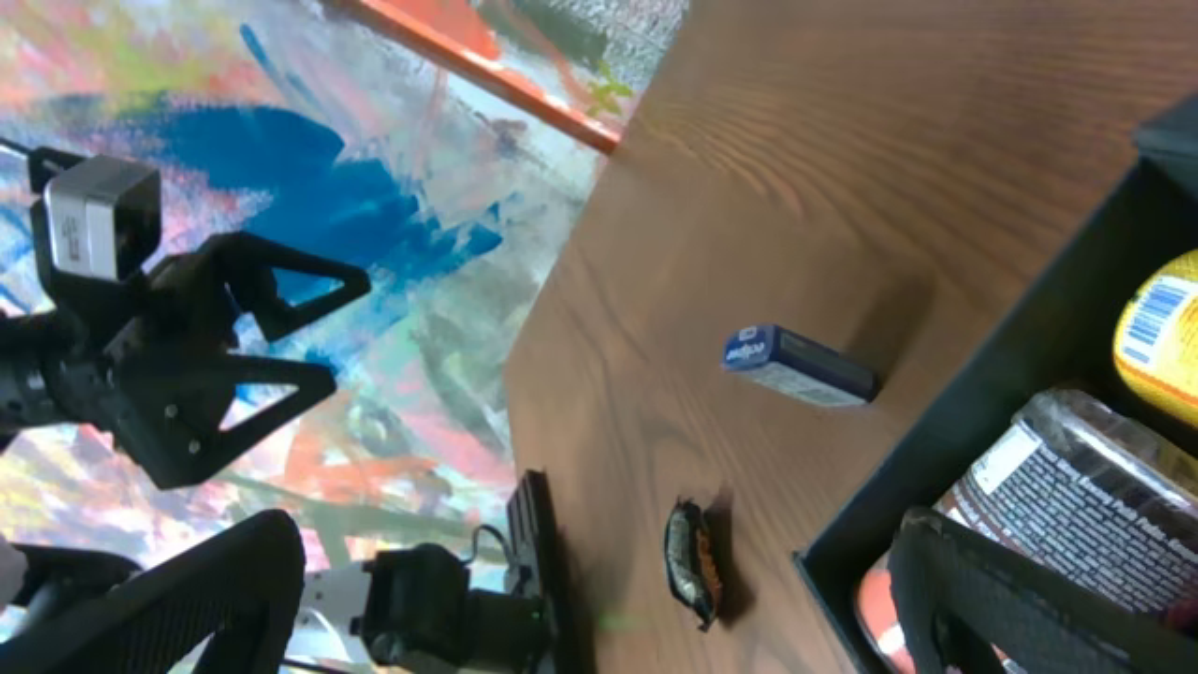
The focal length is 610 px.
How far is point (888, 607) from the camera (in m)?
0.208
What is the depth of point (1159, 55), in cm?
25.9
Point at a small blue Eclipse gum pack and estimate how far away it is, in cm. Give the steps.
Location: (783, 362)
Endpoints: (730, 338), (872, 399)
Size in pixels = sqrt((872 - 730)^2 + (399 - 338)^2) = 155 px
Real size: about 8.3 cm
Depth = focal length * real size / size in pixels = 610 * 8.3 / 155 = 32.7 cm
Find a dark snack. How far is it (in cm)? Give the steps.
Location: (693, 577)
Endpoints: (676, 505), (706, 630)
Size in pixels = sqrt((706 - 676)^2 + (630 - 505)^2) = 129 px
Real size: about 7.6 cm
Depth = focal length * real size / size in pixels = 610 * 7.6 / 129 = 35.9 cm
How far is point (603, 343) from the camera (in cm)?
68.5
